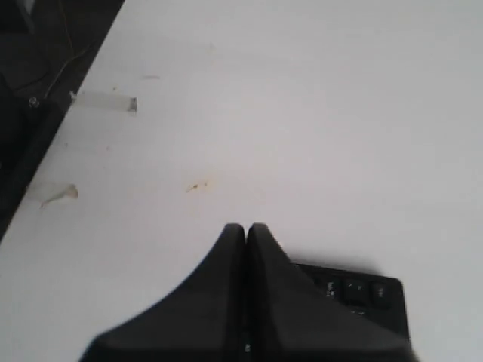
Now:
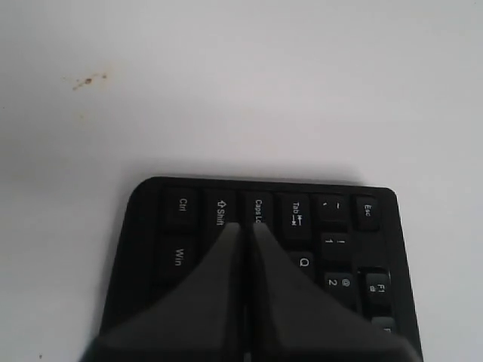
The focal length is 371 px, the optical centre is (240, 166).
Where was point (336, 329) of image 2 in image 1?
on the gripper
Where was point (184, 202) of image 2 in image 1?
hidden
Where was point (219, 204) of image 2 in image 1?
hidden
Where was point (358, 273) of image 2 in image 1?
hidden
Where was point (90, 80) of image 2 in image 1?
[196, 186]
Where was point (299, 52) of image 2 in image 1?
[337, 172]
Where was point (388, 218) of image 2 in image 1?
[396, 300]
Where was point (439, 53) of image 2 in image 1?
[445, 177]
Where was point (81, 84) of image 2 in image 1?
[191, 188]
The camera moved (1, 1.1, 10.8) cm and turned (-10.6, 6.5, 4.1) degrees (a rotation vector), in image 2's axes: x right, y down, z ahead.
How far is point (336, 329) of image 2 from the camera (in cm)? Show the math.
In image 1: it moves with the camera, so can't triangulate
Depth ≈ 5.9 cm
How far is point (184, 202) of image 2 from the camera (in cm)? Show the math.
In image 1: hidden, so can't triangulate
Depth ≈ 18.1 cm
